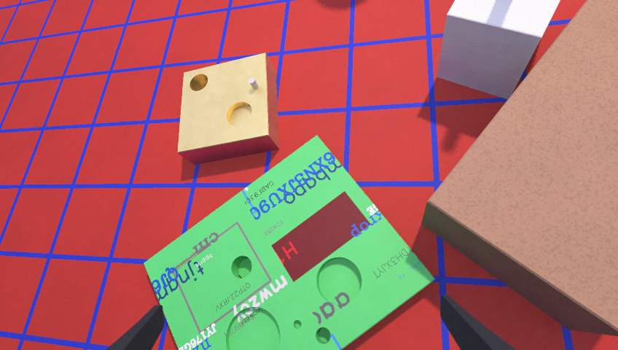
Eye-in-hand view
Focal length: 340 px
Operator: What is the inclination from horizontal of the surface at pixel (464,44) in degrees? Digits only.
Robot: 90
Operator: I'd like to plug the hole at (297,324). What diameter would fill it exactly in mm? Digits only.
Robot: 5
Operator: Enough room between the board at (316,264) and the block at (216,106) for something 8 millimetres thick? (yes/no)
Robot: yes
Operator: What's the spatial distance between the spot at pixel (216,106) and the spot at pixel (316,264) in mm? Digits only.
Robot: 137
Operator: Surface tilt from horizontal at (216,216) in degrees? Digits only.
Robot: 0
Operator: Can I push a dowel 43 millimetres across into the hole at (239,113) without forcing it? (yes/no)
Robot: no
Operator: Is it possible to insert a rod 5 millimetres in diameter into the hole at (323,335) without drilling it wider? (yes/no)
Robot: yes
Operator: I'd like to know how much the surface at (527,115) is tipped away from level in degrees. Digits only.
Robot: 0
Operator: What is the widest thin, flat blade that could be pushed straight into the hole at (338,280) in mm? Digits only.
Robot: 27
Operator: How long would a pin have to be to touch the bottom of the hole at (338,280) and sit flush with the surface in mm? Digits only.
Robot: 6
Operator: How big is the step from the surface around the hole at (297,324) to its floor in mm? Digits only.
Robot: 3
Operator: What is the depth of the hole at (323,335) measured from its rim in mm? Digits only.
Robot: 9
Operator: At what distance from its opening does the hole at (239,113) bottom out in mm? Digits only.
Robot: 5
